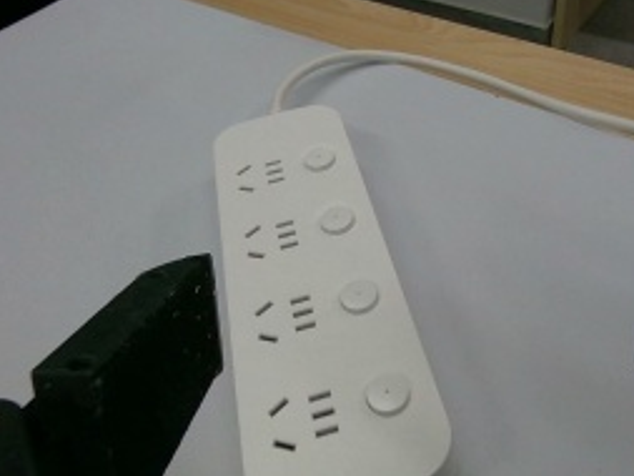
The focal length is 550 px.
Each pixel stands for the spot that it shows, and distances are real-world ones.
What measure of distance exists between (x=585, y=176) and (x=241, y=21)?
0.971 feet

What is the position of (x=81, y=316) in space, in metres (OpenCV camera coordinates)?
(-0.108, 0.037, 0.268)

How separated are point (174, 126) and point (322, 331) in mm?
214

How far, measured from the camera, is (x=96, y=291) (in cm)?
27.8

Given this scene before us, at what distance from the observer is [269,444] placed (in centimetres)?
17.4

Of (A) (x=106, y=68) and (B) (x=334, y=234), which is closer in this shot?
(B) (x=334, y=234)

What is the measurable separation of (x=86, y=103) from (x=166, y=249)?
0.554 ft

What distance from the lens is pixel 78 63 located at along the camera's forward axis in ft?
1.448

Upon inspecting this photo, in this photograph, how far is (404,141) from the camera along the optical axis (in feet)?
1.015

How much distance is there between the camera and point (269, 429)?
17.8cm

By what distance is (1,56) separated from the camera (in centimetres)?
47.2

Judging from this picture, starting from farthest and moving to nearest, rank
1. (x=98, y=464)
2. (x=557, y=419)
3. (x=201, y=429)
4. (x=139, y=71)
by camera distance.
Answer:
1. (x=139, y=71)
2. (x=201, y=429)
3. (x=557, y=419)
4. (x=98, y=464)

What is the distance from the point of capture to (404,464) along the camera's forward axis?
16.0 centimetres

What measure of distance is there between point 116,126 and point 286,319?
0.752 feet

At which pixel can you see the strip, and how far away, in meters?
[329, 324], 0.200 meters

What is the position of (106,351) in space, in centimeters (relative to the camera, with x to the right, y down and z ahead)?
(-2.6, 1.4, 7.1)

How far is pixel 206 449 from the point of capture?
0.210 meters

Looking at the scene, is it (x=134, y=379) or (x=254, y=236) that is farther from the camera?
(x=254, y=236)
